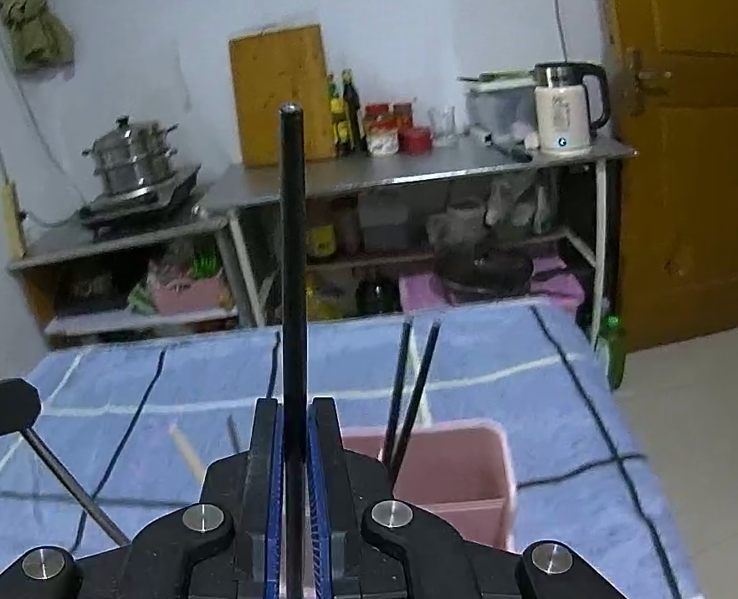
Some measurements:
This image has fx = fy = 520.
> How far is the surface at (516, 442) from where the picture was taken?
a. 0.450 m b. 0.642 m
a
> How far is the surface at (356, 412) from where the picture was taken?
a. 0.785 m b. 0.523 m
b
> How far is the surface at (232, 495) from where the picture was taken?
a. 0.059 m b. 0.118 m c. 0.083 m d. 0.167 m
c
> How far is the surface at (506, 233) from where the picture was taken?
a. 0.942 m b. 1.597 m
b
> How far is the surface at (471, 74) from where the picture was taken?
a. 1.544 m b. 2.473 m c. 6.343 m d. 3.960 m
a
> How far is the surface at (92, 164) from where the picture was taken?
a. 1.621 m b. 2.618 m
a
